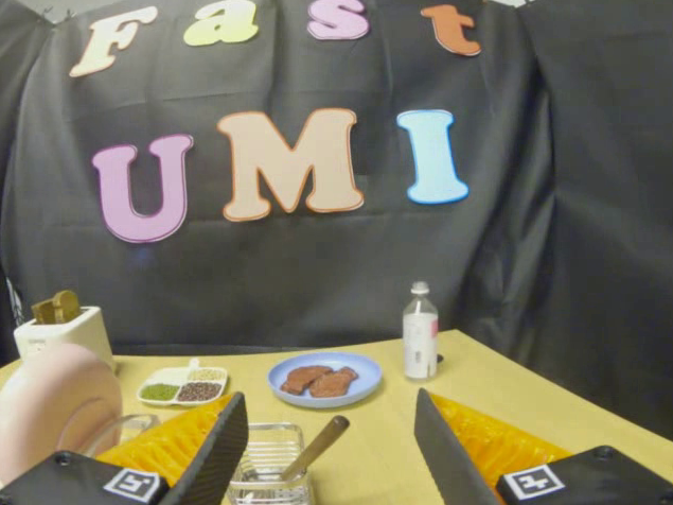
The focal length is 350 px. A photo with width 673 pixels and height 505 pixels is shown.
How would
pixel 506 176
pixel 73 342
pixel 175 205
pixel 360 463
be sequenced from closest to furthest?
pixel 360 463 < pixel 73 342 < pixel 175 205 < pixel 506 176

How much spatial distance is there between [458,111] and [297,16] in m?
0.585

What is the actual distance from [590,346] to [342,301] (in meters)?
0.745

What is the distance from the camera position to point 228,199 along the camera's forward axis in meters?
0.826

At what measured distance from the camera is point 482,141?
907mm

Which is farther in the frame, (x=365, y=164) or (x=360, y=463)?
(x=365, y=164)

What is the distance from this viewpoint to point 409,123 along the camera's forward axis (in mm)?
878

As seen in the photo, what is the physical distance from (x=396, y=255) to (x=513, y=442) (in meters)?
0.831

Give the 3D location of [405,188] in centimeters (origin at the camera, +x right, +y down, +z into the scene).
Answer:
(18.3, -19.7, 90.0)

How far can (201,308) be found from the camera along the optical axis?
844 mm

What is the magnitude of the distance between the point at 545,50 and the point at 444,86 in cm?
48.2

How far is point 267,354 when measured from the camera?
30.03 inches

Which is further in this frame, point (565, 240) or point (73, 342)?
point (565, 240)

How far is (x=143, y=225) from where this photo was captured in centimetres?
78.7

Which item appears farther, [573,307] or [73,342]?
[573,307]

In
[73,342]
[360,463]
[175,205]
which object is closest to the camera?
[360,463]

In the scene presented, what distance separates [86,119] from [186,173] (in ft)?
1.289

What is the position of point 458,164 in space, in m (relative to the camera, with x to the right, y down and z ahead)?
(0.341, -0.284, 0.907)

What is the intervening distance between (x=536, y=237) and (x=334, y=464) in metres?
0.907

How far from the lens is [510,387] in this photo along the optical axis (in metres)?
0.504

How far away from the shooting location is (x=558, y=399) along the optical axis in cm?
42.8

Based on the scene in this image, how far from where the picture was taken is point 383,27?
0.834 m

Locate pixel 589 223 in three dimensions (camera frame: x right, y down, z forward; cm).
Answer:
(72.5, -10.4, 80.0)
